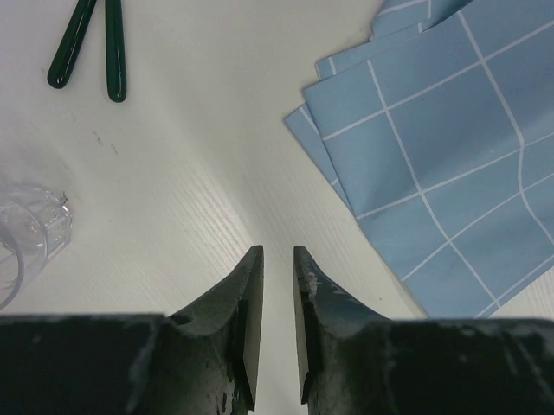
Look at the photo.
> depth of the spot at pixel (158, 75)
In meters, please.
Approx. 0.277 m
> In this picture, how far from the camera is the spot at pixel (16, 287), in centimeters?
Approx. 21.9 cm
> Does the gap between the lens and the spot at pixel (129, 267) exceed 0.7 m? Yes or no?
No
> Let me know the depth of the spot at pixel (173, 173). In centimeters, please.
Approx. 29.8 cm
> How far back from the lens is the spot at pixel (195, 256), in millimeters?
Approx. 318 mm
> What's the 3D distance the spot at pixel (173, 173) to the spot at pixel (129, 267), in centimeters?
Approx. 9.9 cm
